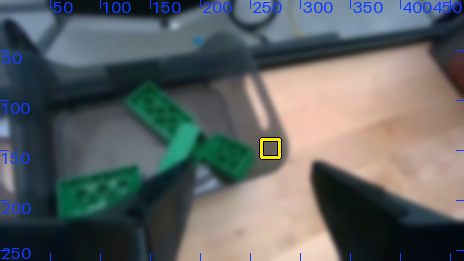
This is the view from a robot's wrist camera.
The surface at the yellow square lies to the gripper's right.
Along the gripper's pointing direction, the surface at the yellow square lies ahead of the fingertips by 3.9 inches.
